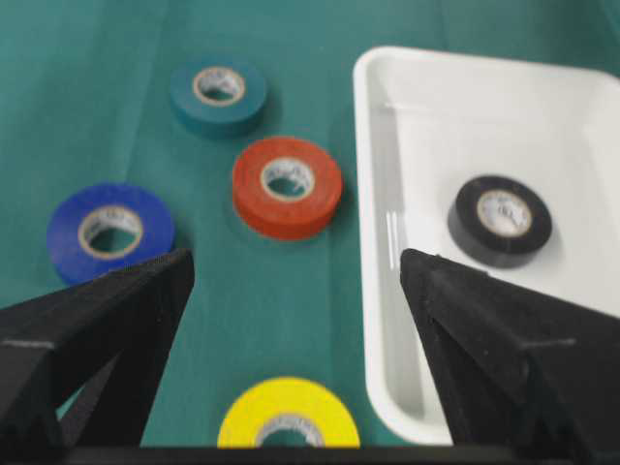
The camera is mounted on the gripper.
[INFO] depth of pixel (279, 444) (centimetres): 33.4
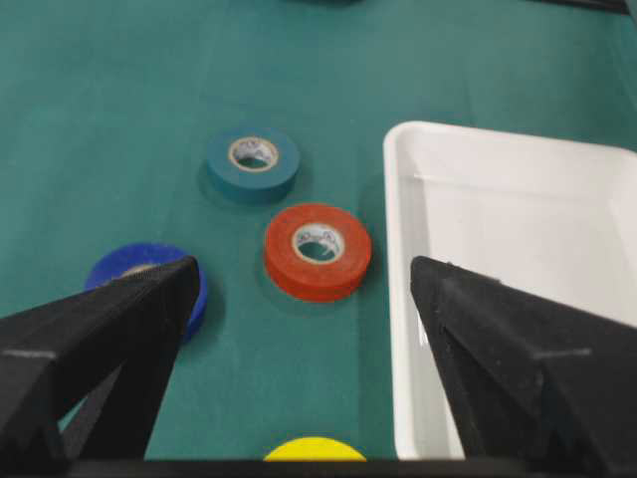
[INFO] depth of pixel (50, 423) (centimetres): 8.4
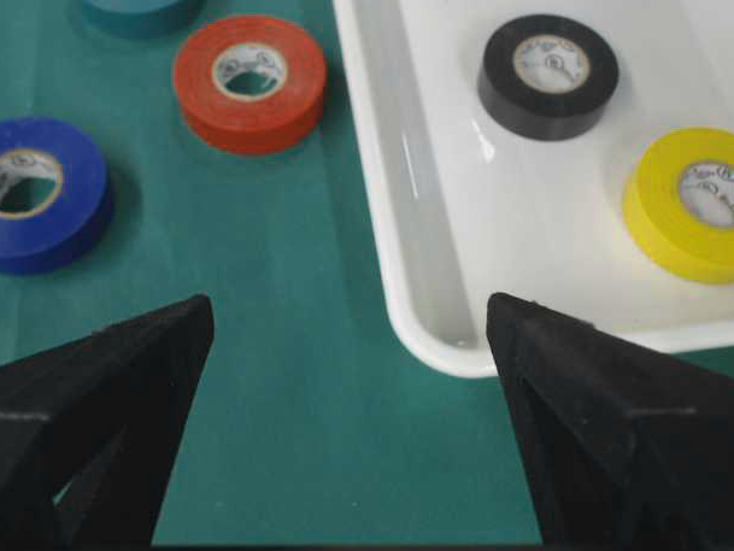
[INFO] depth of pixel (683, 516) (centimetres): 7.9
